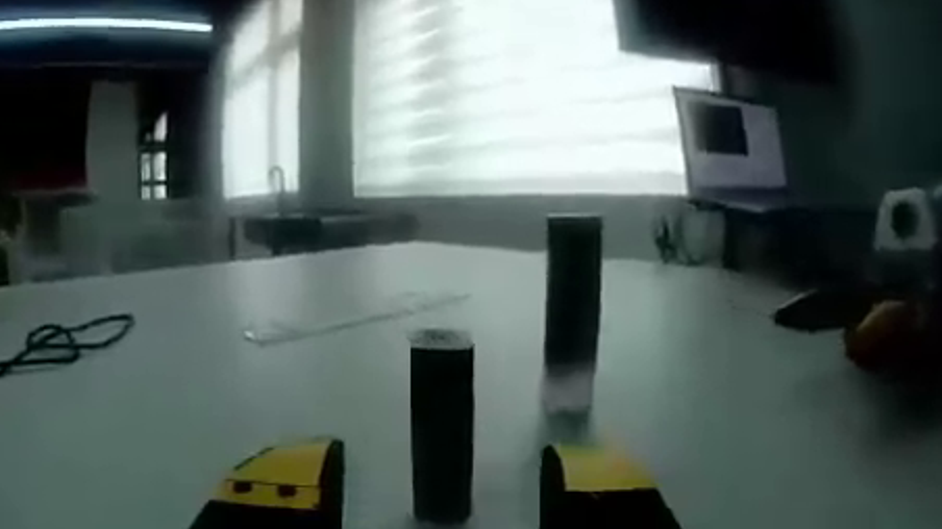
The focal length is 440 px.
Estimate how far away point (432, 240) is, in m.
1.87
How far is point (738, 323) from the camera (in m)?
0.39
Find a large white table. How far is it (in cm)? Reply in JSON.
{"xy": [742, 442], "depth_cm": 18.1}
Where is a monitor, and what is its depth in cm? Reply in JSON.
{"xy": [732, 150], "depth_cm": 78.6}
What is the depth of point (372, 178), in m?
2.17
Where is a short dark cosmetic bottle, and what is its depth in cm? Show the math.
Pixel: (442, 423)
Edges: (411, 426), (474, 426)
Size in pixels = 474 - 411 = 63 px
Real size ≈ 2.3 cm
Depth = focal length * real size / size in pixels = 440 * 2.3 / 63 = 16.1 cm
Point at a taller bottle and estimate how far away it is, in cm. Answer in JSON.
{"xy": [572, 315], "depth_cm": 23.3}
